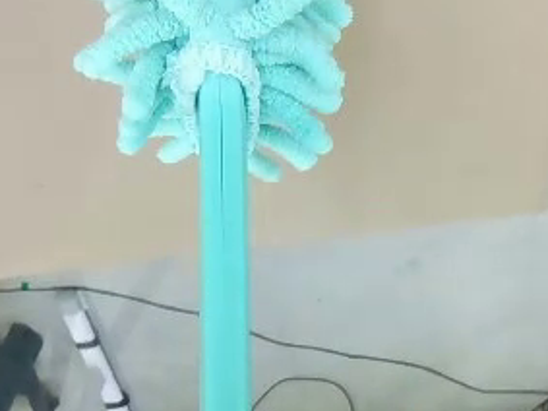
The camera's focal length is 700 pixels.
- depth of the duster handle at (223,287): 0.137m.
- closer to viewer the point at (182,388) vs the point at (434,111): The point at (434,111).
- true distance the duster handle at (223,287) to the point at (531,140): 0.389m.
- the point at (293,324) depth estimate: 1.670m.
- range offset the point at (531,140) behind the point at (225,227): 0.329m.
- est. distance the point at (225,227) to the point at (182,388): 1.762m.
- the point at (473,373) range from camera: 1.716m.
